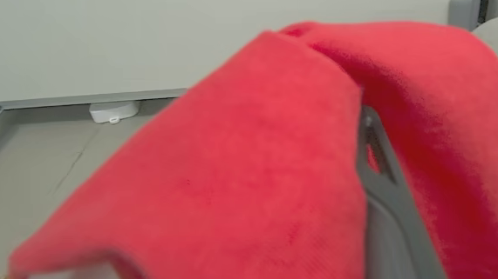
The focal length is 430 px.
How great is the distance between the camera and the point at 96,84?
36.17 inches

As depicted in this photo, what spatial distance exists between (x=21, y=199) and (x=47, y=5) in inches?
13.89

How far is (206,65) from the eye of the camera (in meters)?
0.84

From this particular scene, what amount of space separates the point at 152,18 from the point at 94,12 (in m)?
0.10

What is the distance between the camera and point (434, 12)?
0.68 m

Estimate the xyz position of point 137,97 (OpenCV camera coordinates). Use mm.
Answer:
(-220, -88, 931)

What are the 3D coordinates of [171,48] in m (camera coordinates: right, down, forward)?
(-0.140, -0.171, 0.826)

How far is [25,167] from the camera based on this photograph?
950 mm

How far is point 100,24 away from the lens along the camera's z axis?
2.672 ft

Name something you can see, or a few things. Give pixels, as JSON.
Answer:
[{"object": "jersey", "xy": [267, 177]}]

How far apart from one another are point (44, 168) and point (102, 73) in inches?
8.46

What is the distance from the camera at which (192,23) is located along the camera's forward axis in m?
0.78

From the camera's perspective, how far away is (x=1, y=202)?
2.931ft

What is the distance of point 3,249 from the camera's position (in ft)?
2.64

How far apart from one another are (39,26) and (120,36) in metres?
0.14
